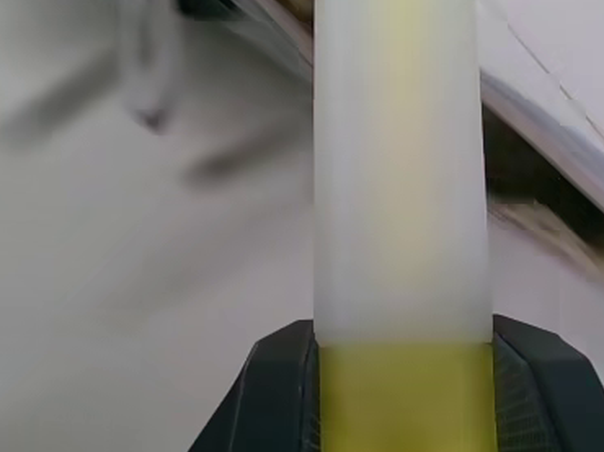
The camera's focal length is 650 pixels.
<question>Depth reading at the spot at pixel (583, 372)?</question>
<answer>That's 2.8 inches.</answer>
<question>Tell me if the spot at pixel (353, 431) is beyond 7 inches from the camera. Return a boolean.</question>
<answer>False</answer>
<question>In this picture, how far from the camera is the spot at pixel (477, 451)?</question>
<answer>About 3.2 inches from the camera.</answer>
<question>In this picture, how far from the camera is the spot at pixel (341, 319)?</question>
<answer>Close to 3.4 inches.</answer>
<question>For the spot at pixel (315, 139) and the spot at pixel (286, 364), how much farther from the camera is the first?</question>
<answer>Just about 0.8 inches.</answer>
